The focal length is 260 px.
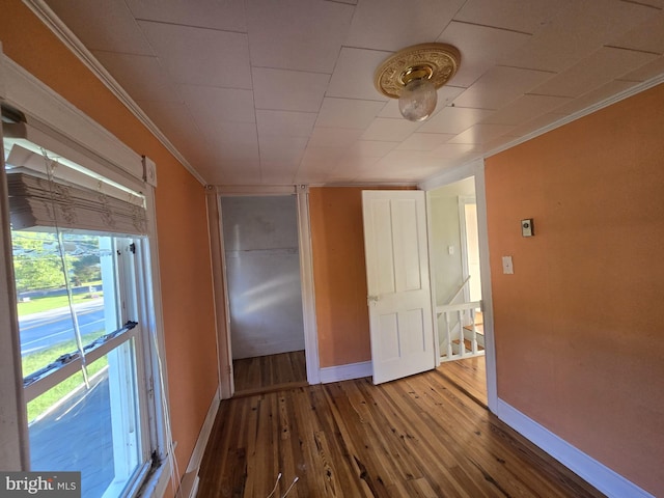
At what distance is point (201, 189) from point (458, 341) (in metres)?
3.71

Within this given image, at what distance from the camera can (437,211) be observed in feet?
12.6

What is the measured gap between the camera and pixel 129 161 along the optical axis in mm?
1075

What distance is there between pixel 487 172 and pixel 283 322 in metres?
3.05

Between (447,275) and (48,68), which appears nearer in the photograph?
(48,68)

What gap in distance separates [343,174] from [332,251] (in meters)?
0.83

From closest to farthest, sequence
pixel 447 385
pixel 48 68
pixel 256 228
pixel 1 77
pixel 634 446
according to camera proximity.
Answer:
pixel 1 77 < pixel 48 68 < pixel 634 446 < pixel 447 385 < pixel 256 228

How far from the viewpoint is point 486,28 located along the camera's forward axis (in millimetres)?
830

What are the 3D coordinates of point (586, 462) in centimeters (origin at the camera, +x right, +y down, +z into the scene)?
(149, 125, 152)

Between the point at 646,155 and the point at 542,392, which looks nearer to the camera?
the point at 646,155

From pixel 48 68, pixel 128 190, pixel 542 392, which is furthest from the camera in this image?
pixel 542 392

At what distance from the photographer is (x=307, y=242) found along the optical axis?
9.10 ft

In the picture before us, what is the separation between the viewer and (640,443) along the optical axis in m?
1.29

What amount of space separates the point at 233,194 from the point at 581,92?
2.64 meters

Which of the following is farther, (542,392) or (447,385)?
(447,385)

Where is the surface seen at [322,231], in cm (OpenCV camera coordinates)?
(-11, -19, 283)

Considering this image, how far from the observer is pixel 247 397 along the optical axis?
262cm

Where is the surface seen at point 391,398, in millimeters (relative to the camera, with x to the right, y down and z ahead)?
(562, 1412, 2449)

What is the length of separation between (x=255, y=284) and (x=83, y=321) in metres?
2.78

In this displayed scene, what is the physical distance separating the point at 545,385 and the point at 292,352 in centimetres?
287

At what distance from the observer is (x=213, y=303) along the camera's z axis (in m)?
2.56

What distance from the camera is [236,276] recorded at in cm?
360

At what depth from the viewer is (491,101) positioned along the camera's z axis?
128cm
